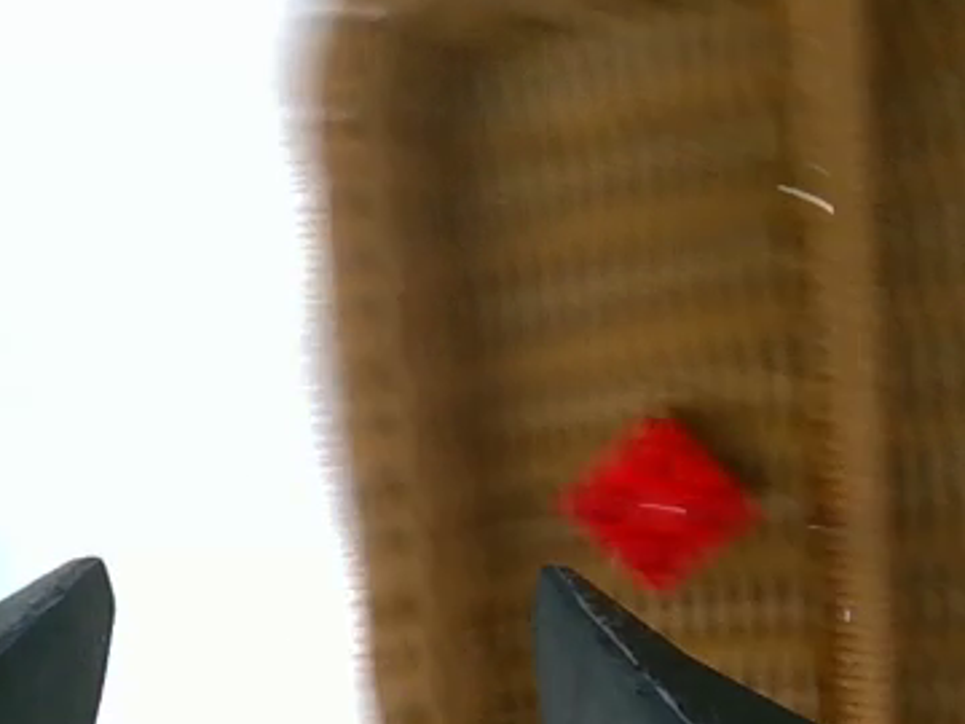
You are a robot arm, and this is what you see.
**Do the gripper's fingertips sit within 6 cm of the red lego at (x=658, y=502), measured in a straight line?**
no

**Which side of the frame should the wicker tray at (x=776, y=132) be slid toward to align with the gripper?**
left

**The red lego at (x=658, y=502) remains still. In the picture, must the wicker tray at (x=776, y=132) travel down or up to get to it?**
down

